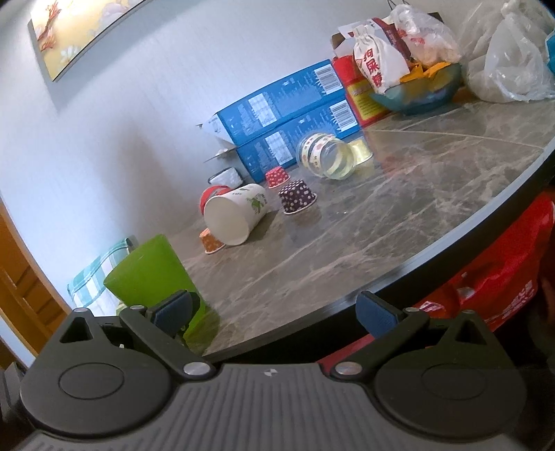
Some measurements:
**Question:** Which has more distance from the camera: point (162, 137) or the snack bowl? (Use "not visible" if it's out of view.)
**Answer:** point (162, 137)

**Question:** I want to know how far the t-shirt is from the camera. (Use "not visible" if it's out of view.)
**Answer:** not visible

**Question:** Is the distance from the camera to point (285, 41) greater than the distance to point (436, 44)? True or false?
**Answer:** true

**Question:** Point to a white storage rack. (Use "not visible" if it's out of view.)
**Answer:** not visible

